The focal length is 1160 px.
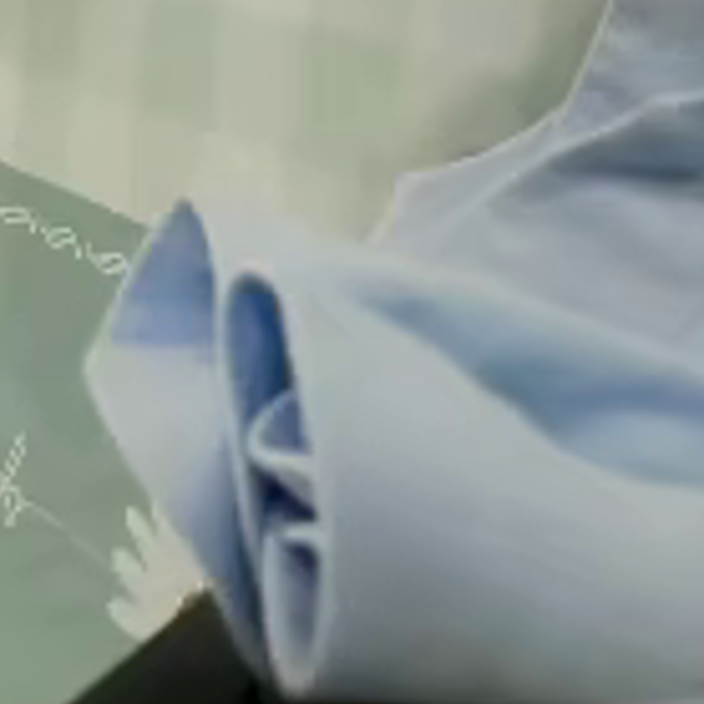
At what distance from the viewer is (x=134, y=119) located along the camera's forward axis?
16.13 inches

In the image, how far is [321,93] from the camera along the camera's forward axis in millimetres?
346

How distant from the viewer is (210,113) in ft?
1.250

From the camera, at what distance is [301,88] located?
351mm

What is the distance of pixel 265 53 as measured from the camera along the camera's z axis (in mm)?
360

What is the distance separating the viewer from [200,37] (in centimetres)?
38.1

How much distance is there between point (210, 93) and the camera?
0.380 metres
